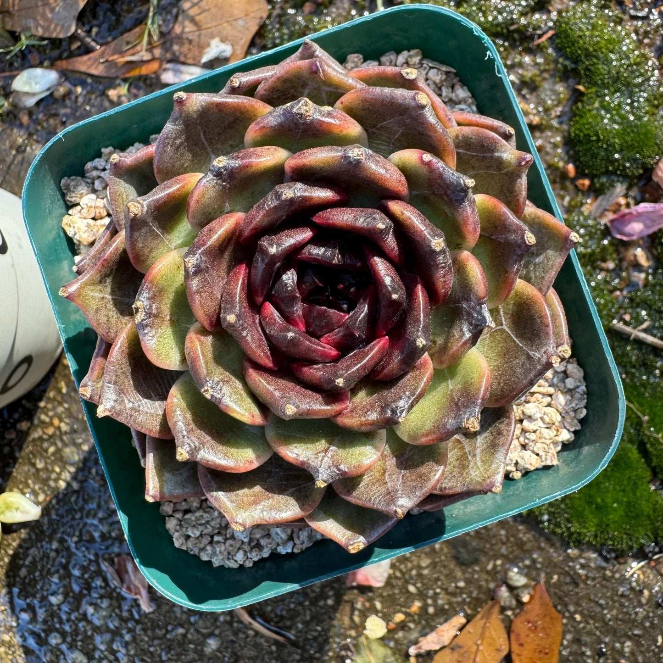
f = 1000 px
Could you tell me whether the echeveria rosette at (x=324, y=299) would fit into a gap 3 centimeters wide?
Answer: Nope
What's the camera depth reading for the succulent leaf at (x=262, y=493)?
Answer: ~15.3 centimeters
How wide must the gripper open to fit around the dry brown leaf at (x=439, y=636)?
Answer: ~0.4 centimeters
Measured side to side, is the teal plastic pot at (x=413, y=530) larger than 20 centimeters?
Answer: Nope
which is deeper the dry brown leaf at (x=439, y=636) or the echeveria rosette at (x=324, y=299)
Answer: The dry brown leaf
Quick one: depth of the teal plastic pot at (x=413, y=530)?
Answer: ~17.5 centimeters
